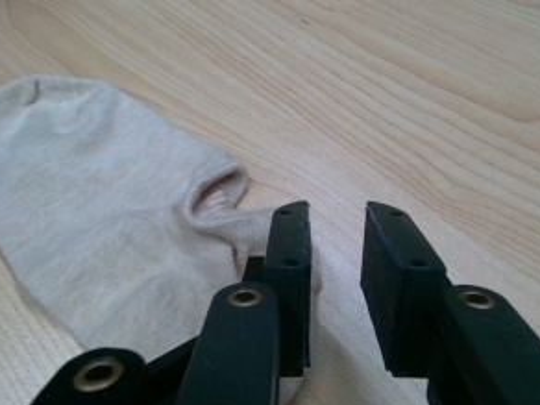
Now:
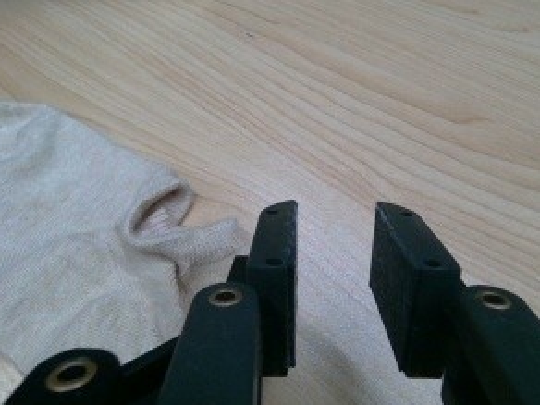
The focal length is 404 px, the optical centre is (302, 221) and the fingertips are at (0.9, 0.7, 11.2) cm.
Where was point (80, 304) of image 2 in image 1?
[138, 280]
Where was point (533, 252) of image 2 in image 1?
out of view
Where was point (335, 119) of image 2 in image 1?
[392, 110]
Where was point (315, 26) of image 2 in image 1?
[371, 15]
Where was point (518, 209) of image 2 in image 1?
out of view
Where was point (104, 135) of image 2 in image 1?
[160, 115]
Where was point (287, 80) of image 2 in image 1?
[343, 69]
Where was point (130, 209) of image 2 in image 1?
[189, 190]
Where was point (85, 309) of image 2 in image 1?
[144, 286]
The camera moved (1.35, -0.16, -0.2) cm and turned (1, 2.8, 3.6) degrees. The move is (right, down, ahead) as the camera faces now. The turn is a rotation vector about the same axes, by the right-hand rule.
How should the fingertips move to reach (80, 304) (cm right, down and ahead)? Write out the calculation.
Match in image 1: (138, 280)
Lens distortion: small
Corrected for the turn = (138, 280) rotated by (-1, -2.8, -3.6) degrees = (118, 300)
Parallax in x = 118 − 80 = 38 px
Pixels from centre = 118 − 302 = -184 px
Depth = (focal length × move right − pixels from centre × move ahead) / parallax = (404 × 1.35 − (-184) × (-0.2)) / 38 = (545.4 − 36.8) / 38 = 508.6 / 38 = 13.4 cm
Right of the camera = (x − centre x) × depth / focal length = (80 − 302) × 13.4 / 404 = -7.4 cm
Down from the camera = (y − centre y) × depth / focal length = (304 − 221) × 13.4 / 404 = 2.8 cm
Offset = (right, down, depth) − fingertips = (-7.4, 2.8, 13.4) − (0.9, 0.7, 11.2) = (-8.3, 2.1, 2.2) cm
Between the fingers? no
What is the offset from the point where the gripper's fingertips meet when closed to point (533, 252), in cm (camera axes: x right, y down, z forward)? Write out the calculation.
Match in image 1: out of view, so can't triangulate
Estimated depth ≈ 14.8 cm
Right of the camera = (x − centre x) × depth / focal length = (533 − 302) × 14.8 / 404 = 8.5 cm
Down from the camera = (y − centre y) × depth / focal length = (252 − 221) × 14.8 / 404 = 1.1 cm
Offset = (right, down, depth) − fingertips = (8.5, 1.1, 14.8) − (0.9, 0.7, 11.2) = (7.6, 0.4, 3.6) cm
Between the fingers? no
